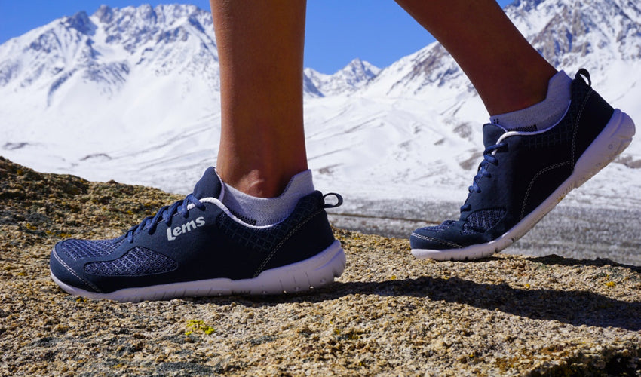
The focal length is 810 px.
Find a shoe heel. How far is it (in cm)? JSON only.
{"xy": [301, 273], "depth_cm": 76.6}
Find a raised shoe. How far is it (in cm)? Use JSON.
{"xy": [529, 176], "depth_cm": 85.2}
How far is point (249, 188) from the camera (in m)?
0.758
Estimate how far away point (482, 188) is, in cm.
88.8
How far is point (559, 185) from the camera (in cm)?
85.5
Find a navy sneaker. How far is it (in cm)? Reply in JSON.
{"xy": [203, 253], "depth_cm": 76.1}
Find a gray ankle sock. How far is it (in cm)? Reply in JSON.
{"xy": [268, 204], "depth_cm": 75.9}
